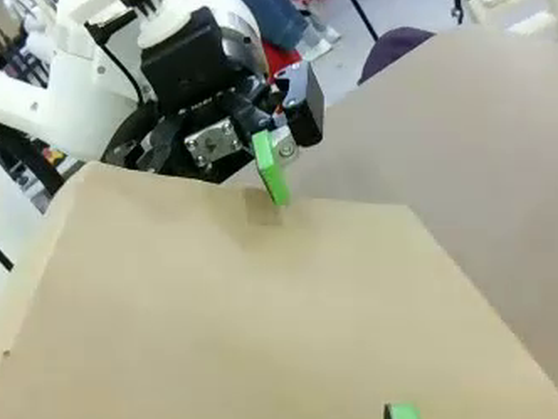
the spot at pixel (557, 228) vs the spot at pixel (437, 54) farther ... the spot at pixel (437, 54)
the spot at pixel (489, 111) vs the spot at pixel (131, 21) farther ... the spot at pixel (489, 111)
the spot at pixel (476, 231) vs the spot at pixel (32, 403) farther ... the spot at pixel (476, 231)
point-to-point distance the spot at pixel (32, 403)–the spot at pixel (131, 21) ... 32 centimeters
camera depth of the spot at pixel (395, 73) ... 77 centimeters
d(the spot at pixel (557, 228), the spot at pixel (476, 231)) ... 7 centimeters
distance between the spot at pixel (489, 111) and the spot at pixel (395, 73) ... 24 centimeters
